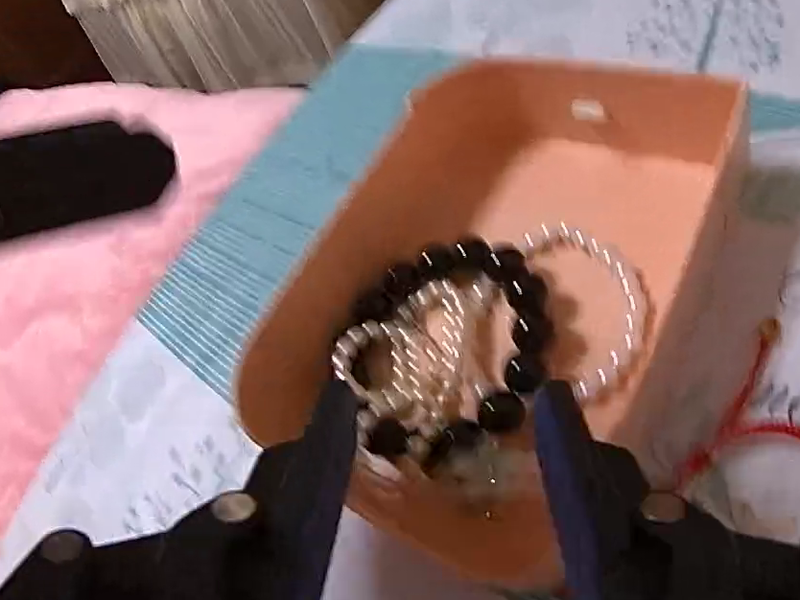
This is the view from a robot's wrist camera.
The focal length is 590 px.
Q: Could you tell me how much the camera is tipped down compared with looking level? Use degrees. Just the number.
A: 49
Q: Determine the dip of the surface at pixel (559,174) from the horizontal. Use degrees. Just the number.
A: 2
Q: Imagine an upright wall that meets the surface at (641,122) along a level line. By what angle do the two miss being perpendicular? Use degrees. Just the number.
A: 86
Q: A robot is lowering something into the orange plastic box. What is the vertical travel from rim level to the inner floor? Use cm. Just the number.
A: 4.5
